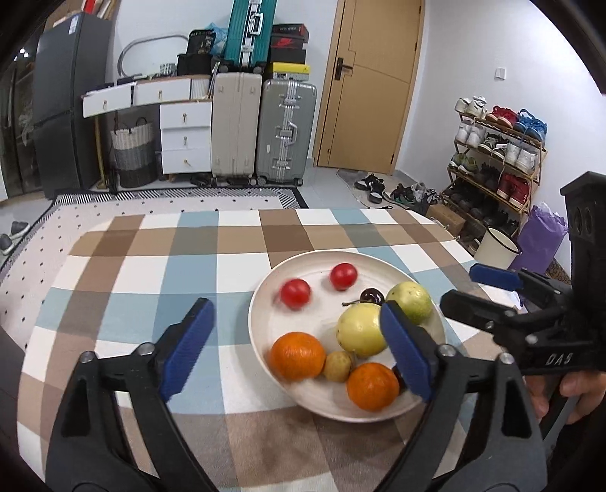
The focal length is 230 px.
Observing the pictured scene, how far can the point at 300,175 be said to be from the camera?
160.4cm

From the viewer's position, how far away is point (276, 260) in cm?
29.5

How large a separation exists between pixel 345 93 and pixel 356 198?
994mm

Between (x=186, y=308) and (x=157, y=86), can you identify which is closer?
(x=186, y=308)

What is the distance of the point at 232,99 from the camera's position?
1.203 metres

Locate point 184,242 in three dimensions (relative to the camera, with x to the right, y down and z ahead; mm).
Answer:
(-153, 8, 294)

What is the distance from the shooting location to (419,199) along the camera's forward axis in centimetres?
162.9

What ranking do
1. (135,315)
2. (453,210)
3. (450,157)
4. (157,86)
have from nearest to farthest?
(135,315) < (157,86) < (453,210) < (450,157)

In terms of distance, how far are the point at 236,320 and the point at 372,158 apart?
2.312 m

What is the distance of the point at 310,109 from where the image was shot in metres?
1.330

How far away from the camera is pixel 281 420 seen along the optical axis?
137 millimetres

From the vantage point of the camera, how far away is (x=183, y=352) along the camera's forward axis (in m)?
0.069

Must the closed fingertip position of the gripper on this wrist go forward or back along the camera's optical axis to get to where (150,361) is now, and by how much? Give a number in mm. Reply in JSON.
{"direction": "back", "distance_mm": 74}

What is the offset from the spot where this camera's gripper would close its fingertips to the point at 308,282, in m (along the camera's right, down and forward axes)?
(0.014, 0.016, 0.128)

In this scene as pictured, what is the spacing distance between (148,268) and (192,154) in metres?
1.354

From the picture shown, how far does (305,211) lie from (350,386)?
30.9 cm

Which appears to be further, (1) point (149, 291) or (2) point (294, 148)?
(2) point (294, 148)

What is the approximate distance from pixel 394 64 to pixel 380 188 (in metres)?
1.299

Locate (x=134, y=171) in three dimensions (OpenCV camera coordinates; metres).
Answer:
(-1.124, -0.454, 1.284)

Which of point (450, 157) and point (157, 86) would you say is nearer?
point (157, 86)

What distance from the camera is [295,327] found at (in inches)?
8.28

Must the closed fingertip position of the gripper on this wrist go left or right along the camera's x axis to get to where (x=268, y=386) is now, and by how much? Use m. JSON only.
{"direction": "left", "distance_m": 0.023}

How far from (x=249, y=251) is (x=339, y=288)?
126mm

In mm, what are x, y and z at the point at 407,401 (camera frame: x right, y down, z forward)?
(91, 136, 140)

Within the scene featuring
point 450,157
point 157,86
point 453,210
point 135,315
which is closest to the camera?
point 135,315

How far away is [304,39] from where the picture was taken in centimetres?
119.6

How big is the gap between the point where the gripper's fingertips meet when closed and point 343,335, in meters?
0.073
